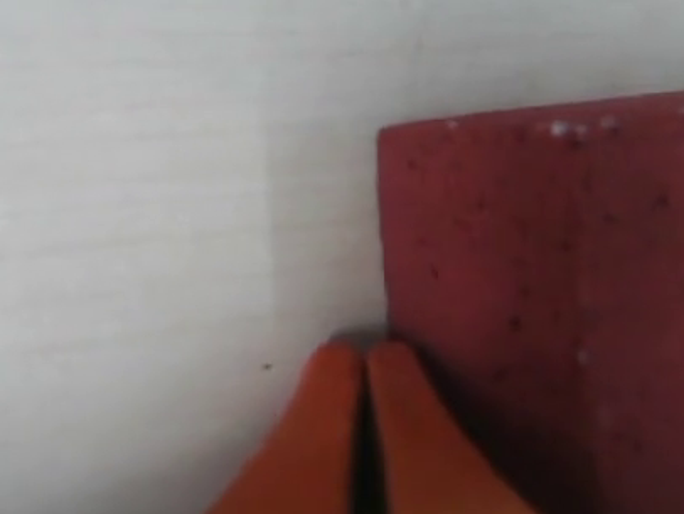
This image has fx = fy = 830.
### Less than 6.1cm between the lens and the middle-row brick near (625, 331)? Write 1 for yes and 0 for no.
0

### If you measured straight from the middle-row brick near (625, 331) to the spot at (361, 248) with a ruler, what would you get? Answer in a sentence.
I get 5.1cm.

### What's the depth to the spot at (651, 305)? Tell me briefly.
Somewhere near 8.4cm.

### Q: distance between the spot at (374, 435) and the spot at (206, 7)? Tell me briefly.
Estimated: 6.1cm.

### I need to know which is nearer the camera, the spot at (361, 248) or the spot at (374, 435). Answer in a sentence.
That would be the spot at (374, 435).

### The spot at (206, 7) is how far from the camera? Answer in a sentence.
It's about 11.2cm away.

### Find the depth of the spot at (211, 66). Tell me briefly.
Looks like 11.4cm.

